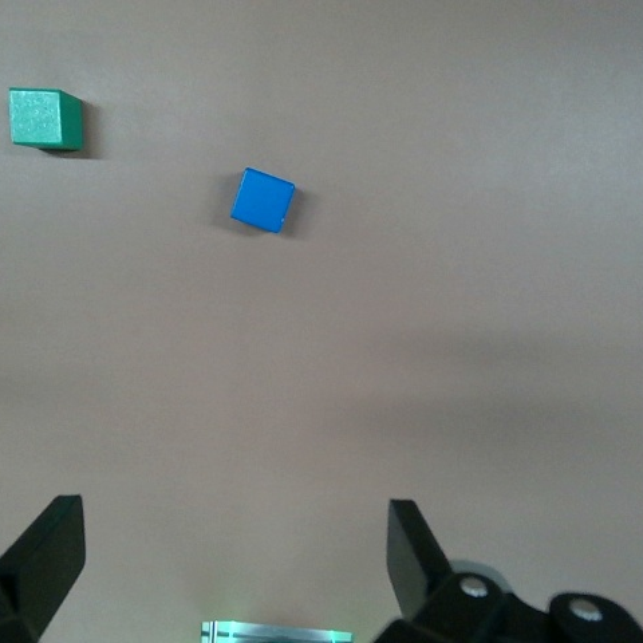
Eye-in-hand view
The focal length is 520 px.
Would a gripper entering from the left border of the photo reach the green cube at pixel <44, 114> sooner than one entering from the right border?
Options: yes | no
yes
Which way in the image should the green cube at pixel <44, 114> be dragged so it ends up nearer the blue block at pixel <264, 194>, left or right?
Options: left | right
right
